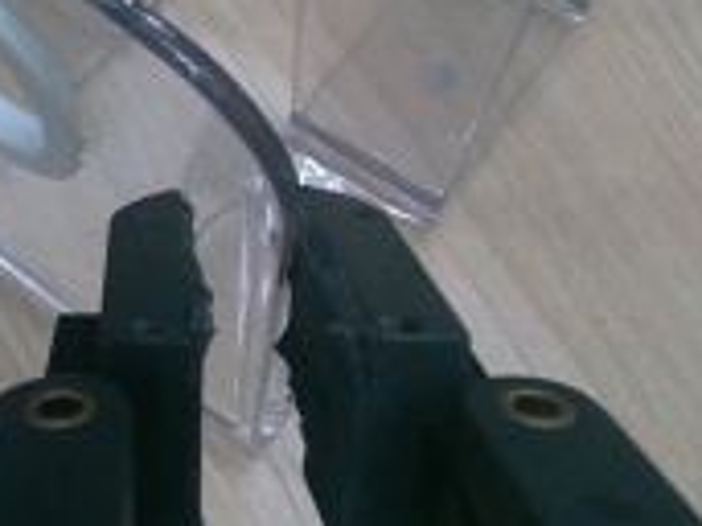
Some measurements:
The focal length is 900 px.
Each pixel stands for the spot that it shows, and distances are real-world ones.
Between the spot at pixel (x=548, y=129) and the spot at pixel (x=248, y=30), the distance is 8.7 cm.
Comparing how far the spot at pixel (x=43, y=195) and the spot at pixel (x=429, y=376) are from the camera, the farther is the spot at pixel (x=43, y=195).
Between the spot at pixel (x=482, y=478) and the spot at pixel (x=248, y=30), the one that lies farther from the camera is the spot at pixel (x=248, y=30).
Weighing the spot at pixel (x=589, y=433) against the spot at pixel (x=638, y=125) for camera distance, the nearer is the spot at pixel (x=589, y=433).
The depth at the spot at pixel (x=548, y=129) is 25.3 cm.
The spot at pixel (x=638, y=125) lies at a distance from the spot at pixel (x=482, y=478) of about 20.2 cm.
